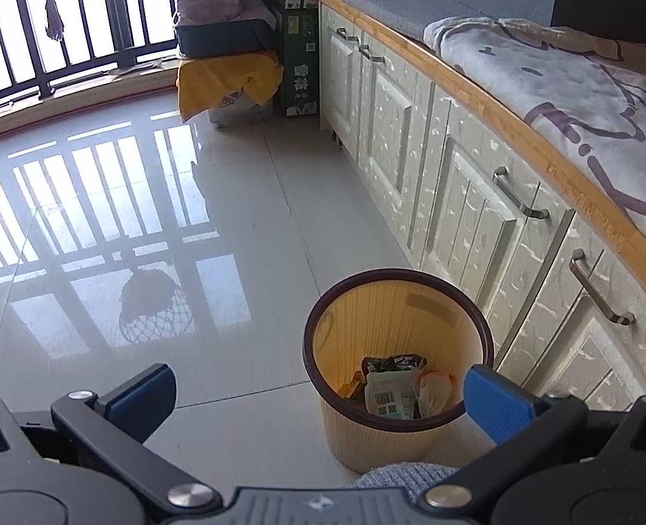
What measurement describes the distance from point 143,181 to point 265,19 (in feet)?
2.149

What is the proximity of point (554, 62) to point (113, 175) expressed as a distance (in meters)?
1.303

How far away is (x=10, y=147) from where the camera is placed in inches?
60.90

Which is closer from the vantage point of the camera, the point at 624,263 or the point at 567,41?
the point at 624,263

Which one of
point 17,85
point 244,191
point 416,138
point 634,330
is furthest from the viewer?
point 17,85

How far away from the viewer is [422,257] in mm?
870

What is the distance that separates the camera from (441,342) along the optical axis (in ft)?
2.149

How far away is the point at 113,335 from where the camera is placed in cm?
86.5

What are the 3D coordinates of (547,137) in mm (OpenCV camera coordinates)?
(230, -129, 394)

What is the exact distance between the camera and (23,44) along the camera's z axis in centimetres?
146.8

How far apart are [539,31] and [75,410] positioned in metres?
0.746

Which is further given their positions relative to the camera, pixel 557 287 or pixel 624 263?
pixel 557 287

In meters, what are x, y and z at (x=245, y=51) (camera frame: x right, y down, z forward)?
(-0.248, -0.677, 1.275)

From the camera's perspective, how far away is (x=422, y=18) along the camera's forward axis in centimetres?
65.4

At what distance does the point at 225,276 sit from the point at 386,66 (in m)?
0.583

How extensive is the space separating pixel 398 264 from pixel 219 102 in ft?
2.614

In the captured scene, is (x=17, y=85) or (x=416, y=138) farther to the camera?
(x=17, y=85)

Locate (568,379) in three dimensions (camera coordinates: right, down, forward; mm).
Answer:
(309, 146, 474)

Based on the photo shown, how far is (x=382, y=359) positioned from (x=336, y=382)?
0.090 metres

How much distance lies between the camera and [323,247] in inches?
41.26

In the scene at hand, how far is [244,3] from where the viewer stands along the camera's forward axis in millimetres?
1315

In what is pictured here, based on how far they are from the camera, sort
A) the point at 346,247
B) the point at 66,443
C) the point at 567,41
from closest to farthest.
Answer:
the point at 66,443 → the point at 567,41 → the point at 346,247

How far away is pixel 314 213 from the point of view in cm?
113.7
